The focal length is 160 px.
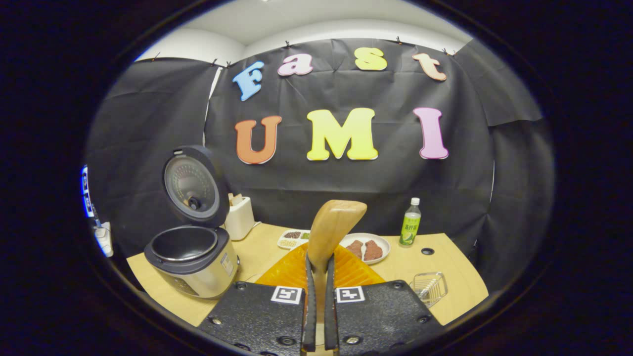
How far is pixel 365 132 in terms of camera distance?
2.428ft

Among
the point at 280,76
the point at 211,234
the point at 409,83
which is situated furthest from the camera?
the point at 280,76

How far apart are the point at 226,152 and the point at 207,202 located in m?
0.614

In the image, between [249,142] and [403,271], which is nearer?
[403,271]

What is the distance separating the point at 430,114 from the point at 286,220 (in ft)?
3.331

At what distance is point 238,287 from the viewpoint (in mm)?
58

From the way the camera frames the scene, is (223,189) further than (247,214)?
No

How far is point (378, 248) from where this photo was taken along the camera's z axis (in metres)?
0.503

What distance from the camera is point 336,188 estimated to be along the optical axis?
30.89 inches

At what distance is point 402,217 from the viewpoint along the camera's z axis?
711mm

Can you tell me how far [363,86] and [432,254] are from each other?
95.3 cm

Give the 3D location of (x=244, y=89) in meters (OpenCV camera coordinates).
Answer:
(-0.481, -0.682, 0.817)

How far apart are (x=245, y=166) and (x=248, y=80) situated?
0.687 meters

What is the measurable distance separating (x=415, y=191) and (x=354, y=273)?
29.69 inches

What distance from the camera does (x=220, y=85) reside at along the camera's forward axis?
0.830 m

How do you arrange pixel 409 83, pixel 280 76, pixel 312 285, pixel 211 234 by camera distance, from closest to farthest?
pixel 312 285 → pixel 211 234 → pixel 409 83 → pixel 280 76

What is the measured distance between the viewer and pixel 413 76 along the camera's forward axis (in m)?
0.594

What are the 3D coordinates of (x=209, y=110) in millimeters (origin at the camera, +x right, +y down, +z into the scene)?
(-784, -581, 856)

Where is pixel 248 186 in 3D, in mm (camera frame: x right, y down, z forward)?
(-395, 37, 862)

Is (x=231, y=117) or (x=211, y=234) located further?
(x=231, y=117)

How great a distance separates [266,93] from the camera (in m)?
0.800

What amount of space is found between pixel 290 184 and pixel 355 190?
0.335 metres

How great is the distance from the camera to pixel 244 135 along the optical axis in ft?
2.735
